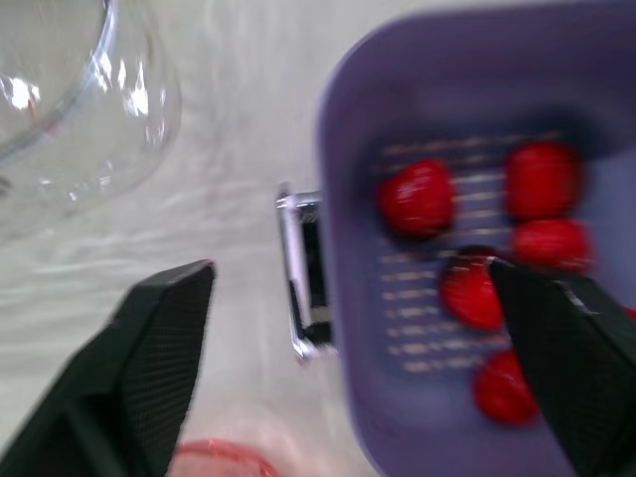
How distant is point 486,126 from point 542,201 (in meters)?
0.037

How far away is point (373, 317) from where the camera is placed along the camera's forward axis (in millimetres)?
159

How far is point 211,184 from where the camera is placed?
0.161 metres

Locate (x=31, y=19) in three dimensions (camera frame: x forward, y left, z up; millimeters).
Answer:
(162, 122, 93)

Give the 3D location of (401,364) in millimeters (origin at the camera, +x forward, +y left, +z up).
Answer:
(158, -34, -51)

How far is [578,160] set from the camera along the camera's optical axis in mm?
157

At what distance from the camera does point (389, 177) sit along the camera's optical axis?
6.06 inches

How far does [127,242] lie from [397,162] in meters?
0.116

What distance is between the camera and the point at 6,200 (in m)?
0.161

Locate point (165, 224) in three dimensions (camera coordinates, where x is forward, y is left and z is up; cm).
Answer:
(16.1, 6.4, 0.6)

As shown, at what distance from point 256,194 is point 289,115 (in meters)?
0.035

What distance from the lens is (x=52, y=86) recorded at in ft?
0.530

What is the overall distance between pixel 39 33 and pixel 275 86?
103 millimetres

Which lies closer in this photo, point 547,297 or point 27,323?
point 547,297

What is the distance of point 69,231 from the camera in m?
0.160

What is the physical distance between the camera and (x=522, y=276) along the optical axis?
8.6cm

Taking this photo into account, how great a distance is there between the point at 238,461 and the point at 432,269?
0.108m

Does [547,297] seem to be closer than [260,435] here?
Yes

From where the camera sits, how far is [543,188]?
5.89 inches

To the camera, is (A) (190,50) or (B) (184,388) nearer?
(B) (184,388)

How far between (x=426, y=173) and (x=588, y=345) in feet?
0.301
